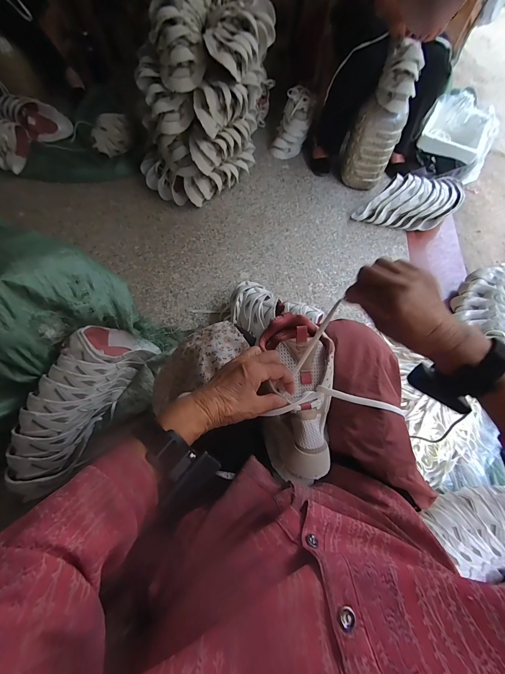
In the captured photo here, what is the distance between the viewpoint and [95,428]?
30.06 inches

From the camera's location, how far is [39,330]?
707 millimetres

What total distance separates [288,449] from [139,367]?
569 millimetres

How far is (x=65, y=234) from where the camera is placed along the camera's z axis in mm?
1120

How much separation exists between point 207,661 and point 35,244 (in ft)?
2.924

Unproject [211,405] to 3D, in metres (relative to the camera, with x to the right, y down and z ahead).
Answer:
(-0.046, 0.076, 0.316)

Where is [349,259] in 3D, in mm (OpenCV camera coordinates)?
(378, -303, 1112)

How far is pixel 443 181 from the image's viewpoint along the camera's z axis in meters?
1.128

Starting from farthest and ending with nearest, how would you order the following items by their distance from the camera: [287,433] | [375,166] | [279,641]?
[375,166] > [287,433] > [279,641]

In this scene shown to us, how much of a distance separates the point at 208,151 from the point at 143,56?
0.447 metres

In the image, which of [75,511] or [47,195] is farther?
[47,195]

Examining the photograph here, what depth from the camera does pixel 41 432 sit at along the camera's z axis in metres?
0.657

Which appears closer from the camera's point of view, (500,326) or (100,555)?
(100,555)

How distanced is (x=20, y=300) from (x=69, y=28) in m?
1.844

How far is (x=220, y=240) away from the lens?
3.744 feet

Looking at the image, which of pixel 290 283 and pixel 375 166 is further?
pixel 375 166

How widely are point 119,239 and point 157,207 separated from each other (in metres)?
0.226

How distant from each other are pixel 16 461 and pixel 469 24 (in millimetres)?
2808

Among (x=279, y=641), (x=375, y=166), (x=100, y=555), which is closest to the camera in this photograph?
(x=279, y=641)

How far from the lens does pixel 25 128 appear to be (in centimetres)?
139.1

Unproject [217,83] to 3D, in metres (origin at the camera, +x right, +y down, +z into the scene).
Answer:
(-0.118, -0.857, 0.961)

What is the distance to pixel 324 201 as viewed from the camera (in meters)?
1.261

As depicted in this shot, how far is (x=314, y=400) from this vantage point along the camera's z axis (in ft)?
1.312
